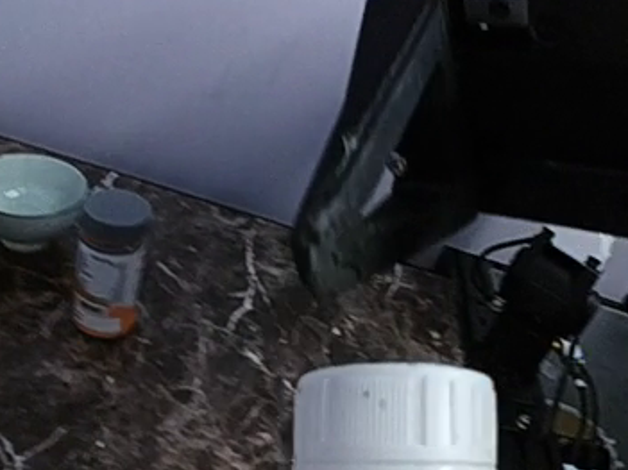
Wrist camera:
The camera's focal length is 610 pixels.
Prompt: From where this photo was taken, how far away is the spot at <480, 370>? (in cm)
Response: 56.4 cm.

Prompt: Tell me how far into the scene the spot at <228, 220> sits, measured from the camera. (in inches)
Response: 26.2 in.

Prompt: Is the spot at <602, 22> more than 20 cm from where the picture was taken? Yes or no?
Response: No.

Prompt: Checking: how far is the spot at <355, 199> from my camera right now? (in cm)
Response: 11.2 cm.

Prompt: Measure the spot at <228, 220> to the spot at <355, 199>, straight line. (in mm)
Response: 563 mm.

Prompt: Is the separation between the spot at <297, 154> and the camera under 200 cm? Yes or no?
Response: Yes.

